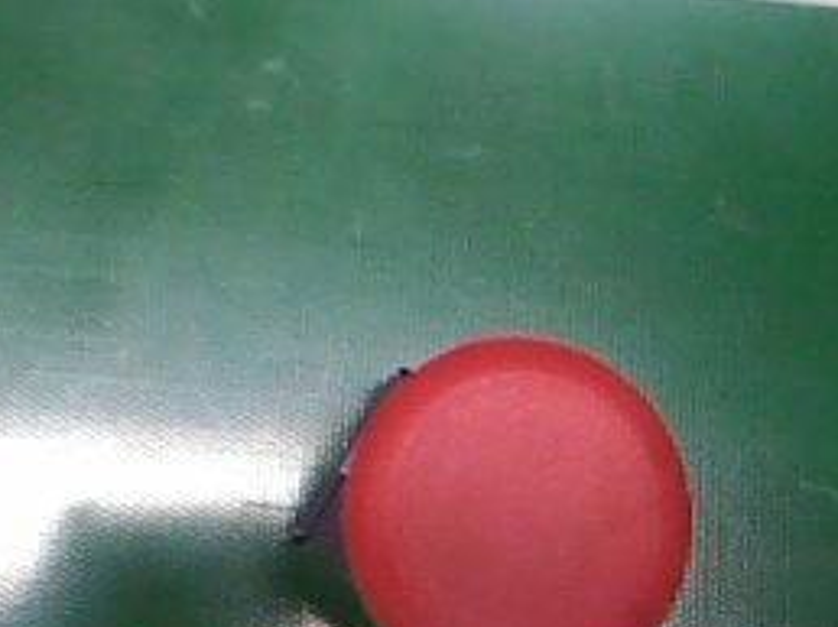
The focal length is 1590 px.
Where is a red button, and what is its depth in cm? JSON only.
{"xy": [518, 514], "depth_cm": 15.8}
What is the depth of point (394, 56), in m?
0.26
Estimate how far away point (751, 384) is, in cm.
25.3
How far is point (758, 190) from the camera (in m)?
0.26
